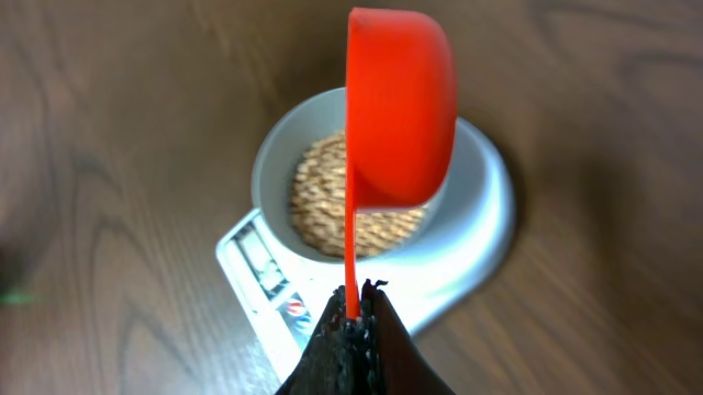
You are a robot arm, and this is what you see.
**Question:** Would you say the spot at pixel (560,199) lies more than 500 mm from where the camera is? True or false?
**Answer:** False

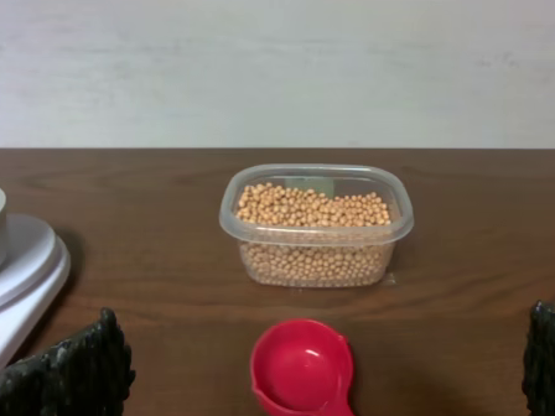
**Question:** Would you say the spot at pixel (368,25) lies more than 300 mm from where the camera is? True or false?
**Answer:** True

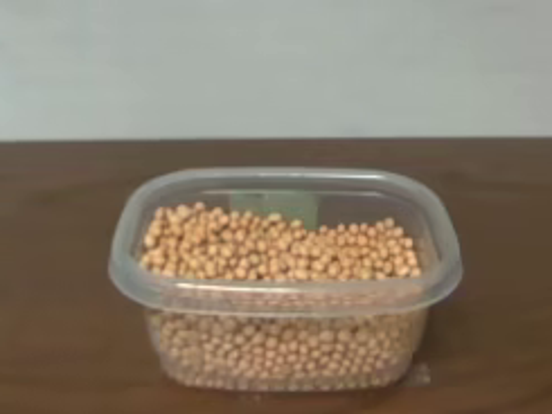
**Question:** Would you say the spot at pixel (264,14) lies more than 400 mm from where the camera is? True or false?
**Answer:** True

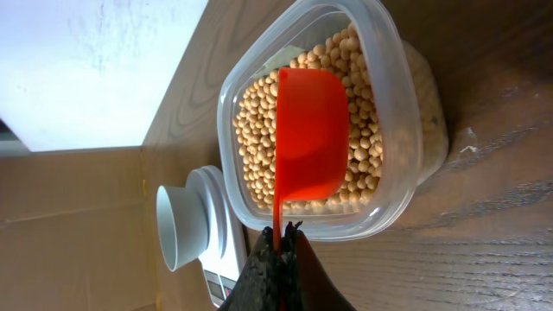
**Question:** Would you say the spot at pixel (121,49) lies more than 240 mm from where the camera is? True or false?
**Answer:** True

